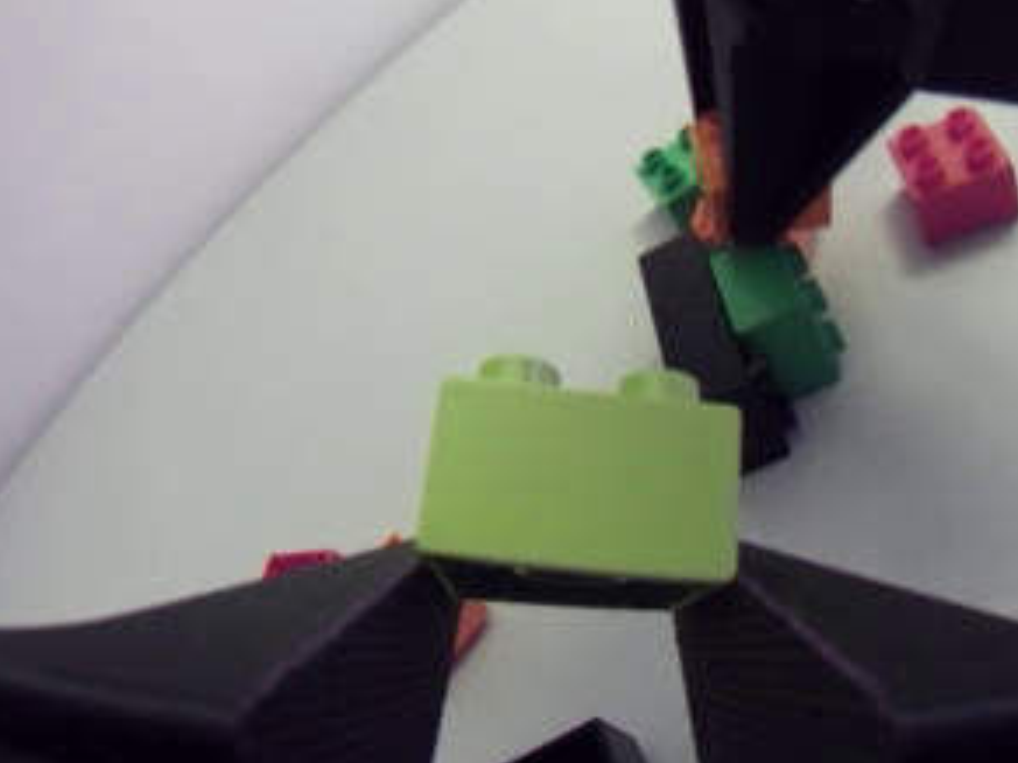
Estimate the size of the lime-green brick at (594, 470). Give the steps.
True span: about 3.3 cm
Edge pixels: (431, 455), (738, 484)
Span in the image = sqrt((738 - 431)^2 + (484 - 455)^2) = 308 px
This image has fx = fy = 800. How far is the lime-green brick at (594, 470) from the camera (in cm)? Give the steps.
Depth = focal length * true span / span in the image = 800 * 3.3 / 308 = 8.6 cm
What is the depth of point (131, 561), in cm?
33.6
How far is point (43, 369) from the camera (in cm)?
55.5
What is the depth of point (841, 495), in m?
0.180
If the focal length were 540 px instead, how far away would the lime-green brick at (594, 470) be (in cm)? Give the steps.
Depth = focal length * true span / span in the image = 540 * 3.3 / 308 = 5.8 cm
